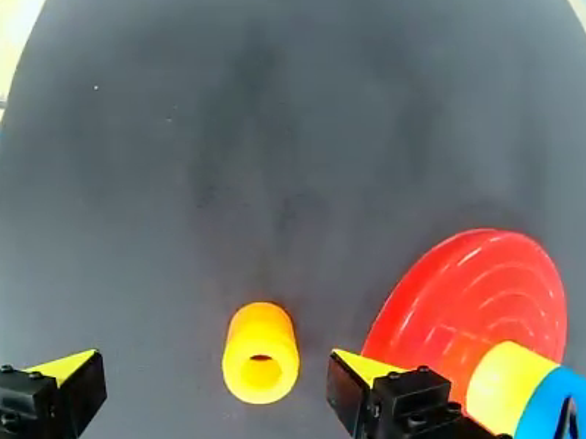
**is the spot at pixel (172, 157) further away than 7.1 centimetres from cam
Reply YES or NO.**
YES.

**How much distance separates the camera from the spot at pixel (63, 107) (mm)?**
Maybe 149 millimetres.

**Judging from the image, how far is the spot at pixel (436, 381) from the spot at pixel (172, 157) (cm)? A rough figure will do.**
Estimated: 15 centimetres.

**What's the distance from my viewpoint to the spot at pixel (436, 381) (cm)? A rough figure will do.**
Maybe 7 centimetres.

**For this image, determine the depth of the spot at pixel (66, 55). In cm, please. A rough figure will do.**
The camera is 15 centimetres from the spot at pixel (66, 55).

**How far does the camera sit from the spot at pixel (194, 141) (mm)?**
Estimated at 153 millimetres.

